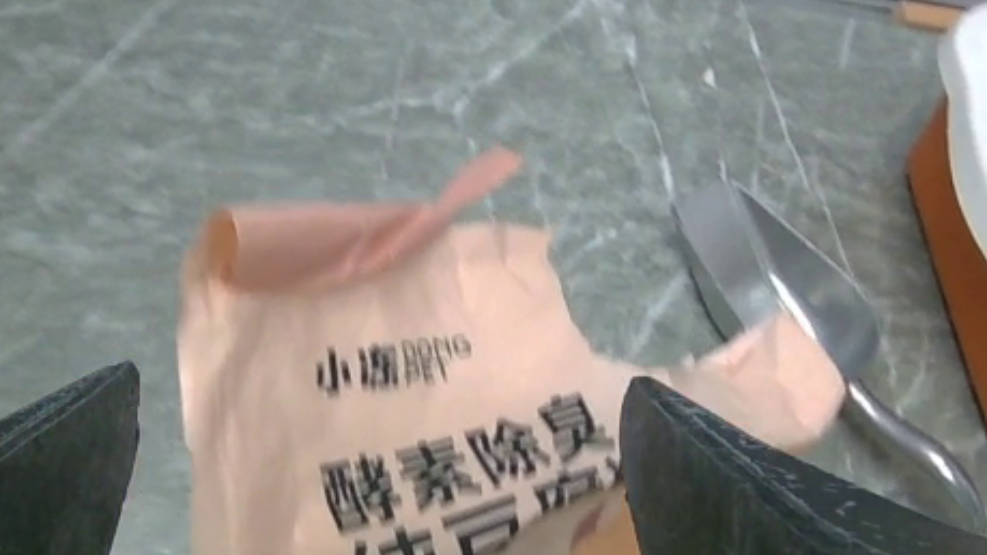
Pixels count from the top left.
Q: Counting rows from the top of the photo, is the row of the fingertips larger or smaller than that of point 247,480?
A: The row number is smaller for the fingertips.
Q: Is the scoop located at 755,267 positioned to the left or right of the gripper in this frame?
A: Right for the scoop located at 755,267.
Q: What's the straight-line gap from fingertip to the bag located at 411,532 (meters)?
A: Around 0.117 m, I'd say.
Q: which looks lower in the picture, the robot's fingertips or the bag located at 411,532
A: The bag located at 411,532 is lower in the picture.
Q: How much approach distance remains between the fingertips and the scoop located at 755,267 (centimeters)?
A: Close to 25.2 cm.
